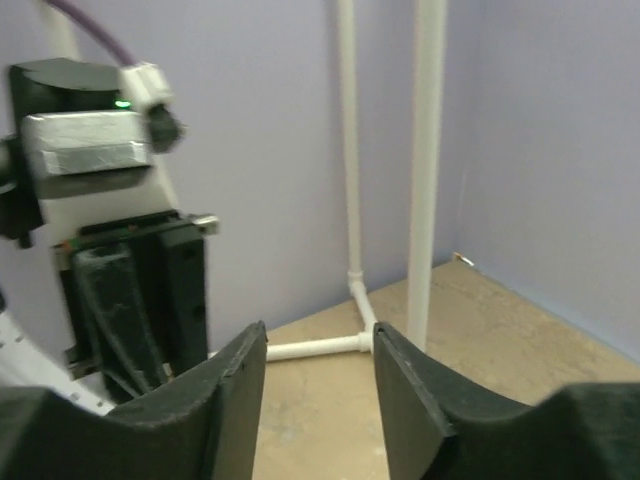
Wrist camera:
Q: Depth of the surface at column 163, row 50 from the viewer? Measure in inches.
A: Roughly 23.2 inches from the viewpoint.
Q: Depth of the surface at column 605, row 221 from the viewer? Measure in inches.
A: Roughly 28.4 inches from the viewpoint.
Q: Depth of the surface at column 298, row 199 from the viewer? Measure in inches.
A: Roughly 31.0 inches from the viewpoint.
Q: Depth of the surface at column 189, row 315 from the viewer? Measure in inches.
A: Roughly 8.7 inches from the viewpoint.
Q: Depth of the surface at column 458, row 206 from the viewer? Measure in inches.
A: Roughly 39.6 inches from the viewpoint.
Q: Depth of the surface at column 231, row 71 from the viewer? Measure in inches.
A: Roughly 25.3 inches from the viewpoint.
